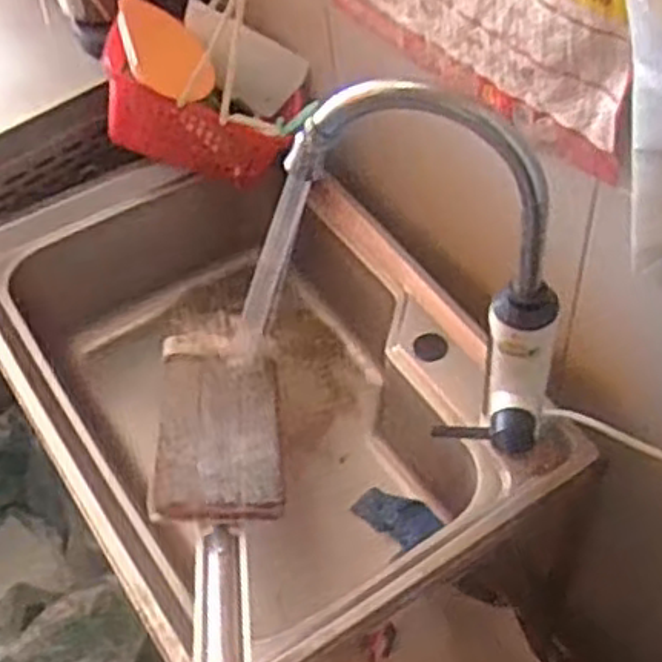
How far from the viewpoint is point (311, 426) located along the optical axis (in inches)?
44.87

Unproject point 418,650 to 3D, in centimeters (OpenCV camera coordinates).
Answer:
(12.6, 46.4, 125.4)

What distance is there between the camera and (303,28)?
3.604 feet

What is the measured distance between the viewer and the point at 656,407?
0.922 meters

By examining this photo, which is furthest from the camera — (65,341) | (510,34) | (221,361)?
(65,341)

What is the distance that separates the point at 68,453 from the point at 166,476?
0.612 ft

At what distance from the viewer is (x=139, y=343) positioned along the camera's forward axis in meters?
1.241

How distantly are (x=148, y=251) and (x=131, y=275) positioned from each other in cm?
4.4

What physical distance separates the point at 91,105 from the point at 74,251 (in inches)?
7.19

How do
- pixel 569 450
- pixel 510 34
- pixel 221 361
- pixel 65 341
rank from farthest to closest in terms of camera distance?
pixel 65 341 > pixel 221 361 > pixel 569 450 > pixel 510 34

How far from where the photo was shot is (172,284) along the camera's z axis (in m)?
1.268

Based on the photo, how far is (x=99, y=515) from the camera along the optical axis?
2.879ft

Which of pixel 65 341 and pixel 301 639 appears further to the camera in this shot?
pixel 65 341

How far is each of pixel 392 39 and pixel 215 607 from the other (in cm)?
59.7

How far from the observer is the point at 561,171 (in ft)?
2.756

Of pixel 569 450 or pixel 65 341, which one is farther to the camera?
pixel 65 341

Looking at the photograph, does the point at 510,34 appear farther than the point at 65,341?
No

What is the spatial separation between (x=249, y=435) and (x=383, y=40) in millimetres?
438

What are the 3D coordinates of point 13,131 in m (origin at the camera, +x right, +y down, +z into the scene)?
(-0.382, -0.240, 1.165)

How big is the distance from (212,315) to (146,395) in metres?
0.229

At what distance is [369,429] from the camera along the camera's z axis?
1.125 meters

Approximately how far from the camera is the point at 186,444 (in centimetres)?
81.7

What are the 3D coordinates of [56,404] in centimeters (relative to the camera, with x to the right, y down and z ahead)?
(-28.6, 8.0, 98.0)
